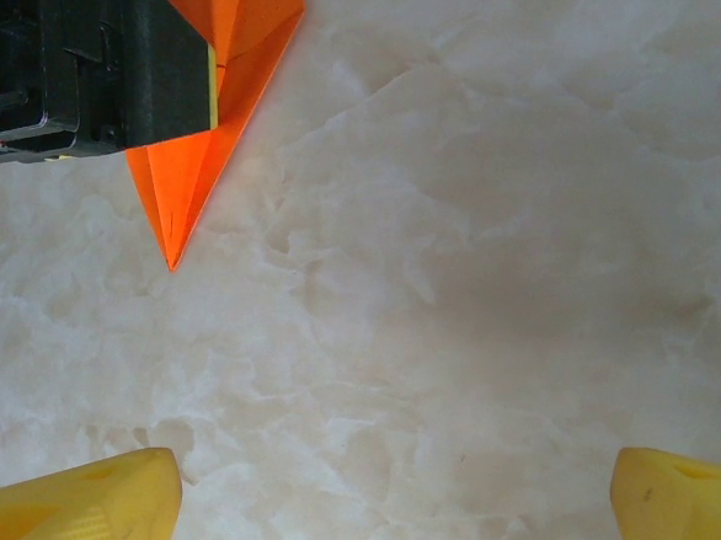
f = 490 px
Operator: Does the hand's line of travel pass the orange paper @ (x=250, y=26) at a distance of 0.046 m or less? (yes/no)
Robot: No.
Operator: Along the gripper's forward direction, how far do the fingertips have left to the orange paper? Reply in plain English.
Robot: Close to 0.187 m.
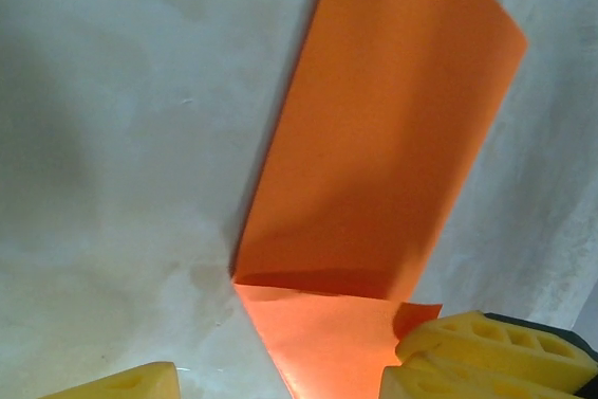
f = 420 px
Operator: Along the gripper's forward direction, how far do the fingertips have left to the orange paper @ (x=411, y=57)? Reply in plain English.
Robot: Close to 0.063 m.
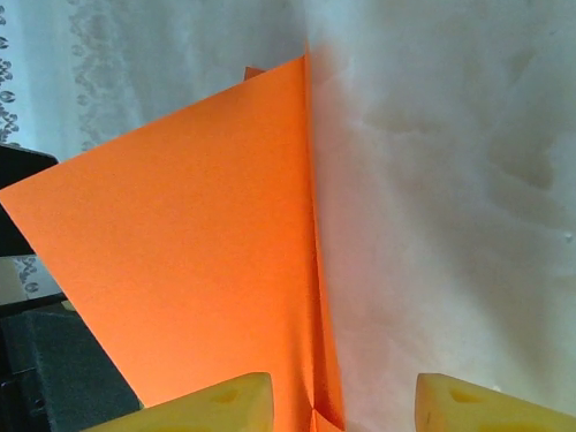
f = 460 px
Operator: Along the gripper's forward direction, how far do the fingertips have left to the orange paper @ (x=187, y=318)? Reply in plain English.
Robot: Close to 0.034 m.
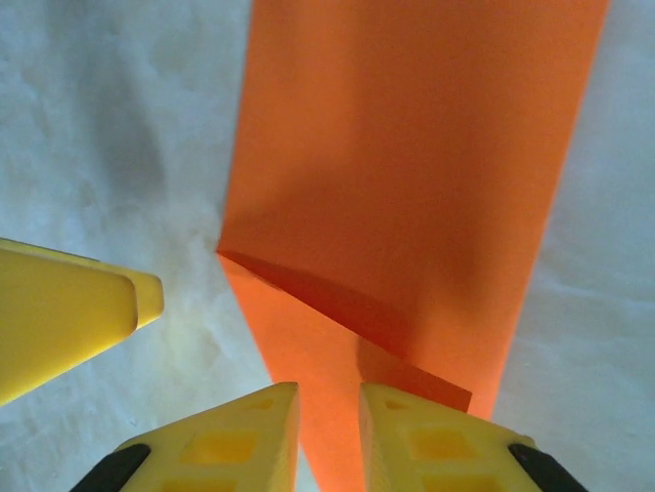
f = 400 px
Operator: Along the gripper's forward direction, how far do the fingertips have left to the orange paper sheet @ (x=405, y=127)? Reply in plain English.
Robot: Close to 0.036 m.
